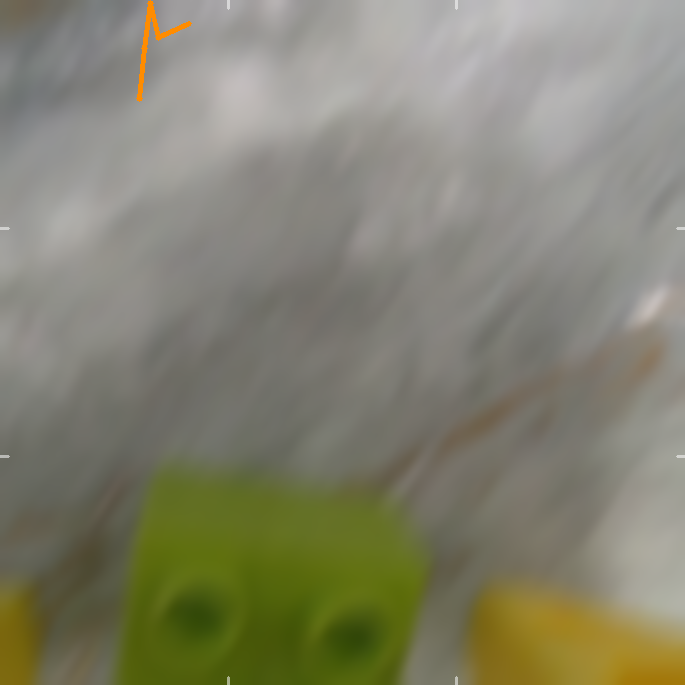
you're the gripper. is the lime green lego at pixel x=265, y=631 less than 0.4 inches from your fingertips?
no
